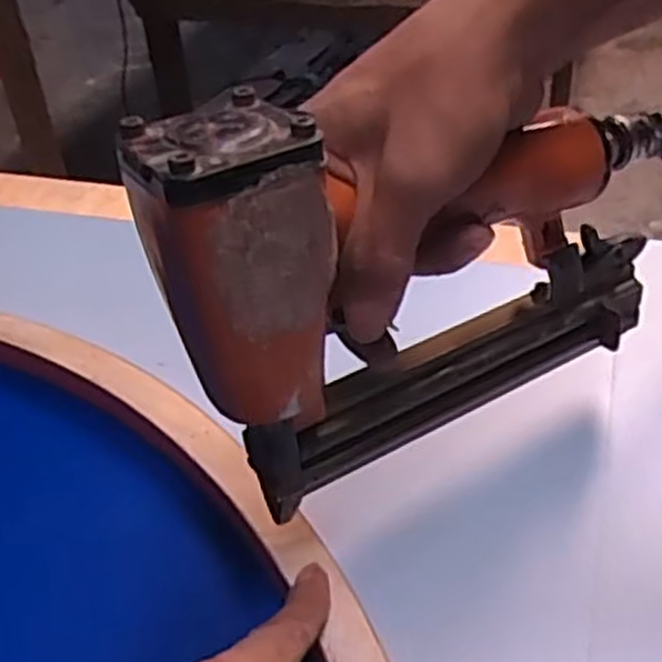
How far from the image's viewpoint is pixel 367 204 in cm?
30.2

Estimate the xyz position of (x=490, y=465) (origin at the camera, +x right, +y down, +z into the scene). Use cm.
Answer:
(8.1, 6.9, 44.0)

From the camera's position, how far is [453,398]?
384 mm

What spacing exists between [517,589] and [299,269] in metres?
0.211

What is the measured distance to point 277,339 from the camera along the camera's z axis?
296 millimetres

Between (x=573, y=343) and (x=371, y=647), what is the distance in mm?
172

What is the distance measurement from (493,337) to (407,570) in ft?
0.386

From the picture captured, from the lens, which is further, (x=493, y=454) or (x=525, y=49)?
(x=493, y=454)

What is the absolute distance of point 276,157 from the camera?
0.863ft

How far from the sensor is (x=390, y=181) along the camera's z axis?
0.291 meters

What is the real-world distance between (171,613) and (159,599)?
0.017 m

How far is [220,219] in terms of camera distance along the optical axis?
262mm

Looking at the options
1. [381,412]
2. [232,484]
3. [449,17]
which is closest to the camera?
[449,17]

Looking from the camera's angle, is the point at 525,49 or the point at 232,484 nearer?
the point at 525,49

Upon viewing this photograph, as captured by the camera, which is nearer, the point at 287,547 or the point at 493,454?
the point at 287,547

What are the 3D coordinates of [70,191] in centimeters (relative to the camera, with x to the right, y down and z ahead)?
(-19.8, -10.6, 65.5)

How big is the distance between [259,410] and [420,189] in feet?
0.323

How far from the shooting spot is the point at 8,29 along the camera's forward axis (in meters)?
1.873

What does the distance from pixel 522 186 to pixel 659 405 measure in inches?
7.28

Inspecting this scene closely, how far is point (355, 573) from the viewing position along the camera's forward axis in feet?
1.320

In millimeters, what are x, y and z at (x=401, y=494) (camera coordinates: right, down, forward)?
(35, 81, 428)

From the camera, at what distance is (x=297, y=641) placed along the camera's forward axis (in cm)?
31.4

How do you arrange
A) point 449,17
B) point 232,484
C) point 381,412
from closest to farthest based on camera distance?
point 449,17 → point 381,412 → point 232,484
